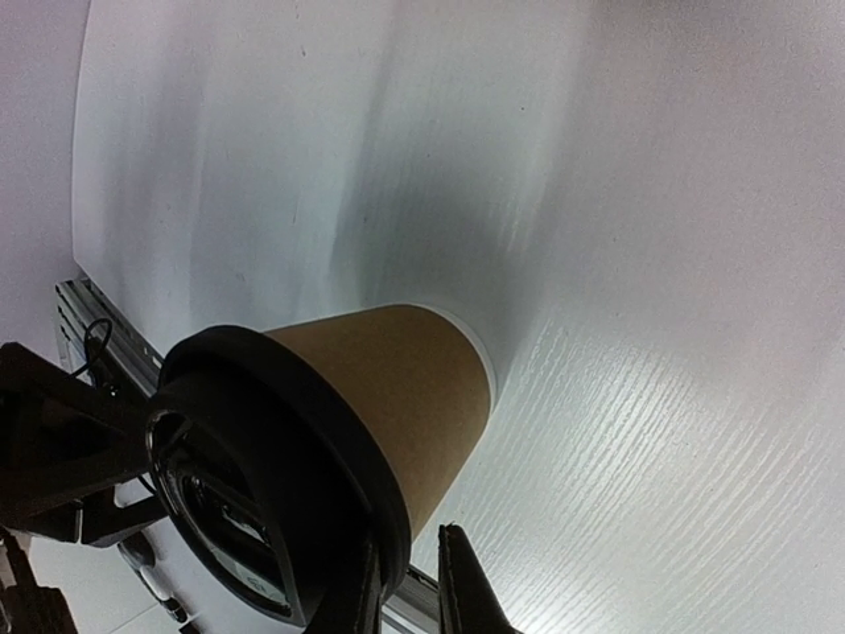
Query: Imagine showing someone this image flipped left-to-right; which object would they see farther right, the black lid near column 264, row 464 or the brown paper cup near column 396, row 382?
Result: the black lid
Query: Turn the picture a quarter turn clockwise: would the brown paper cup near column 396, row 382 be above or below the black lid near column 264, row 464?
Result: below
